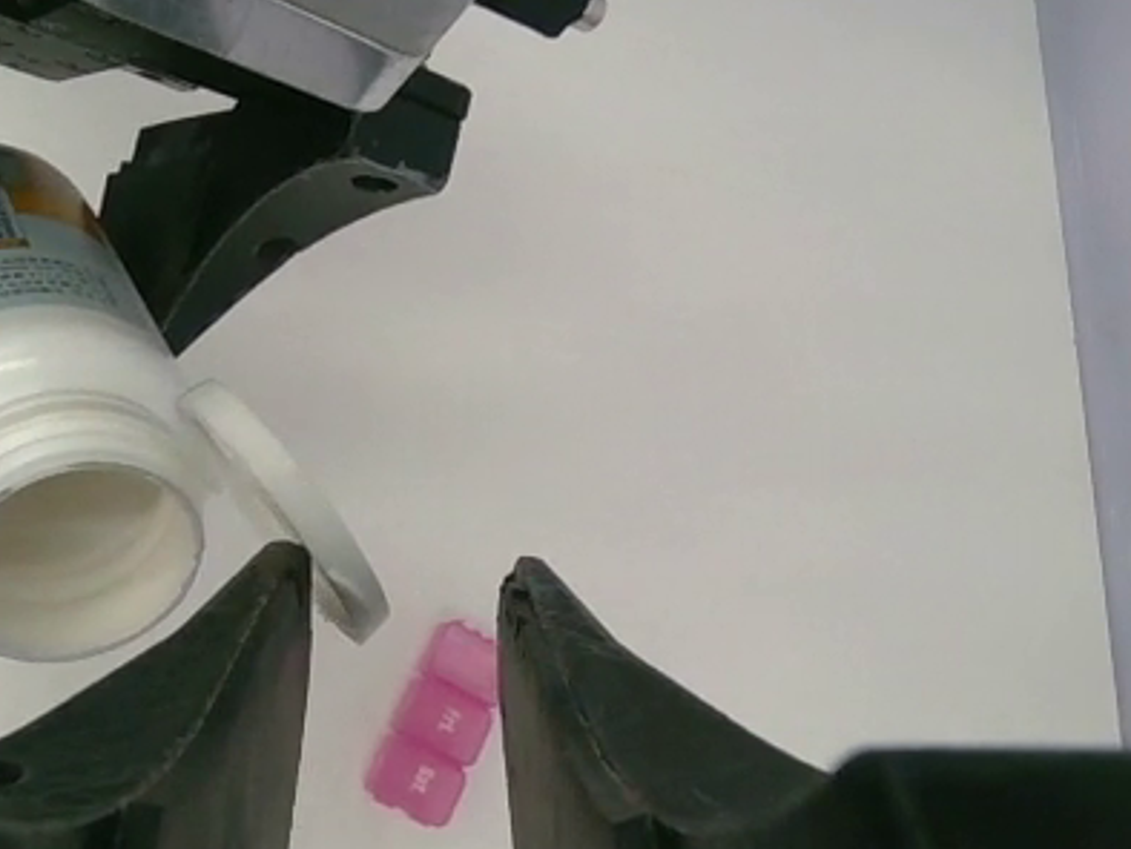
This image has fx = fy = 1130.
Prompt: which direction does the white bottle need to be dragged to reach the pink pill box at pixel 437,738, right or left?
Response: Right.

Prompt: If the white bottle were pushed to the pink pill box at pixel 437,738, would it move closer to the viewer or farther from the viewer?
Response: Farther.

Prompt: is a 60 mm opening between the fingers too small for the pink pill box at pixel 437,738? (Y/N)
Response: N.

